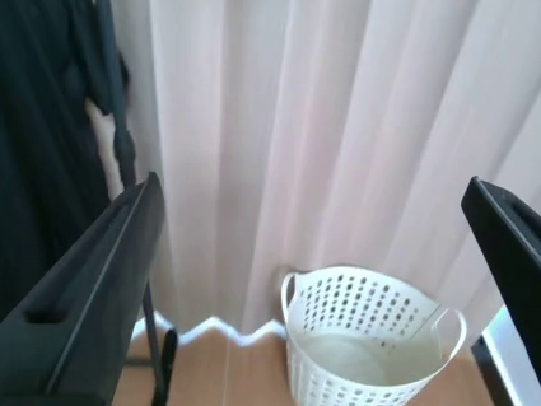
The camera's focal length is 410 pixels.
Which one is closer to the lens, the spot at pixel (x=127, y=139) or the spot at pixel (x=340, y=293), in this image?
From the camera's viewpoint, the closer of the spot at pixel (x=127, y=139) and the spot at pixel (x=340, y=293) is the spot at pixel (x=127, y=139).
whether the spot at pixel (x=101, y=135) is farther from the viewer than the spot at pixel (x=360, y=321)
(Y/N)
N
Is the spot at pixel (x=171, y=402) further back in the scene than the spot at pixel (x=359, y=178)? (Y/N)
Y
